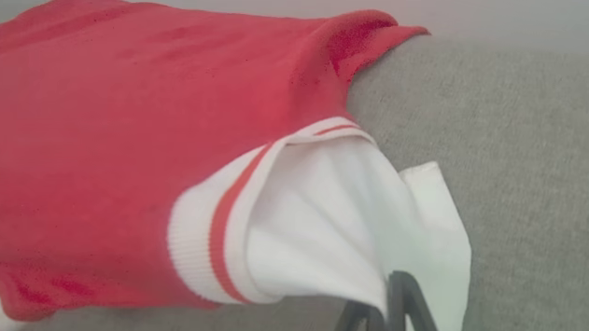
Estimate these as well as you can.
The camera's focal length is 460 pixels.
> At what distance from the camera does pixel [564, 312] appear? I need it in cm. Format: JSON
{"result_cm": 17.9}
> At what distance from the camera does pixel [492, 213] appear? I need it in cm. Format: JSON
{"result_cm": 21.8}
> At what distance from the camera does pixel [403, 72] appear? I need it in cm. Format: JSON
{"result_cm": 30.1}
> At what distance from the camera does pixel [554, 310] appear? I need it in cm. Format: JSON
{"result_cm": 18.0}
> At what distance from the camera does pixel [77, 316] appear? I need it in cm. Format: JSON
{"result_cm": 23.1}
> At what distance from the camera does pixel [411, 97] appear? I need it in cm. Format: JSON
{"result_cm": 28.4}
